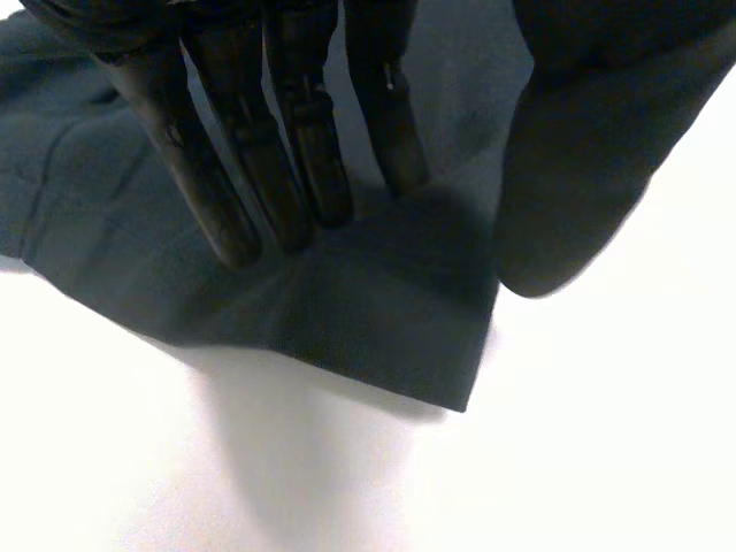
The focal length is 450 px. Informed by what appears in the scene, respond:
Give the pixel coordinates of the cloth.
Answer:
(381, 309)

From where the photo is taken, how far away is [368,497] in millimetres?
200

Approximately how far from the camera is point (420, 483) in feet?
0.660

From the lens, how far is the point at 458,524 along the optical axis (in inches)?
7.80

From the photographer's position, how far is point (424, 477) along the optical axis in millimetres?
202

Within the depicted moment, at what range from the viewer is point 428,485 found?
20.1cm

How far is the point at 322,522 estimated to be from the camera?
198mm

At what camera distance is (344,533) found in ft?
0.646
